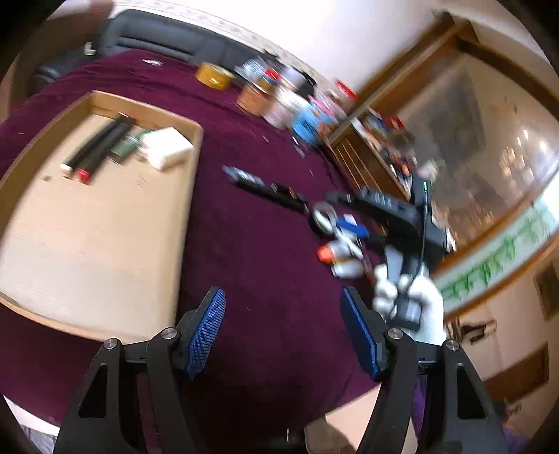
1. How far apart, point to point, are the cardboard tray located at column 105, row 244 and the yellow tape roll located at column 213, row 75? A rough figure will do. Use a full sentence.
The segment joining the cardboard tray located at column 105, row 244 and the yellow tape roll located at column 213, row 75 has a length of 562 millimetres.
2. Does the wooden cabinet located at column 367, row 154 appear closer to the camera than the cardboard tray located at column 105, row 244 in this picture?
nope
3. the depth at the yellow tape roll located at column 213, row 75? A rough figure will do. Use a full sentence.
From where the picture was taken, the yellow tape roll located at column 213, row 75 is about 462 millimetres away.
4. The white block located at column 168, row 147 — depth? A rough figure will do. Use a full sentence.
The camera sees the white block located at column 168, row 147 at a depth of 223 millimetres.
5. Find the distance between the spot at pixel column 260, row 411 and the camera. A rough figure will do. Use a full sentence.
The spot at pixel column 260, row 411 has a depth from the camera of 150 millimetres.
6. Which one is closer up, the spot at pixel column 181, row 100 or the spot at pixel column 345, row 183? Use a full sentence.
Of the spot at pixel column 181, row 100 and the spot at pixel column 345, row 183, nearest the camera position is the spot at pixel column 181, row 100.
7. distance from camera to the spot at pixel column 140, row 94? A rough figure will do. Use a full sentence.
The spot at pixel column 140, row 94 lies at roughly 281 millimetres from the camera.
